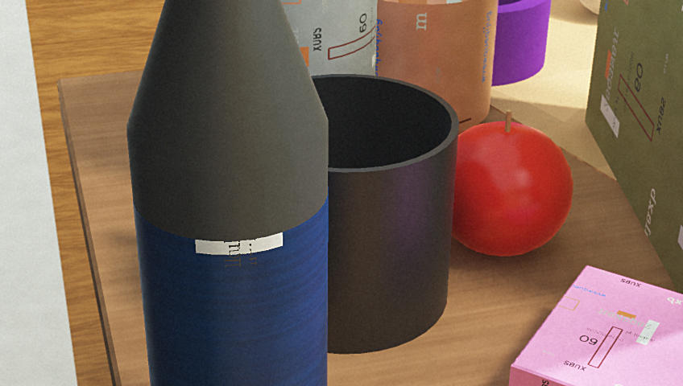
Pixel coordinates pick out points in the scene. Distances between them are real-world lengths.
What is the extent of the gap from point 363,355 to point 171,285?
14.6cm

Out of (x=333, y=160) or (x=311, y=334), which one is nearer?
(x=311, y=334)

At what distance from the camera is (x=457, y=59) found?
604mm

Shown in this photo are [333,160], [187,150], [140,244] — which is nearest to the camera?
[187,150]

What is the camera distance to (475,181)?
0.50 meters

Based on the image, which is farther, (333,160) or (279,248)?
(333,160)

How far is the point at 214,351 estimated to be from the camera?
341 millimetres

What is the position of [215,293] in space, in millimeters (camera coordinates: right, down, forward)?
(-37, 30, 331)

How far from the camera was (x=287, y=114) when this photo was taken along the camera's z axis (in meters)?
0.32

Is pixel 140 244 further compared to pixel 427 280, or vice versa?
pixel 427 280

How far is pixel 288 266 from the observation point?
334 mm

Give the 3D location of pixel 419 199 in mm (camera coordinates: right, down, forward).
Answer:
(30, 2, 437)

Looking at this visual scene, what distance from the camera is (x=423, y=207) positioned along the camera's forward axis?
0.44 m

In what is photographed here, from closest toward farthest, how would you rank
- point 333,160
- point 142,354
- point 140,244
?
point 140,244 → point 142,354 → point 333,160

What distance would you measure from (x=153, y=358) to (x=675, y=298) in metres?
0.21

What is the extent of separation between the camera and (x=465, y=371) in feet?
1.49

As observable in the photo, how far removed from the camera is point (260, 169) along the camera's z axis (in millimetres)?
313

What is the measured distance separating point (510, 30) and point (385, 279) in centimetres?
28.0

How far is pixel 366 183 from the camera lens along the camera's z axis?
16.67 inches

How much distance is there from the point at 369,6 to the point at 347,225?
0.14 metres

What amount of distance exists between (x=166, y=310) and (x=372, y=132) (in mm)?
191

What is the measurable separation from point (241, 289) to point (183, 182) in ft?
0.13

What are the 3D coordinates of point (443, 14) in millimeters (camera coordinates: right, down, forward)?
(53, -93, 588)
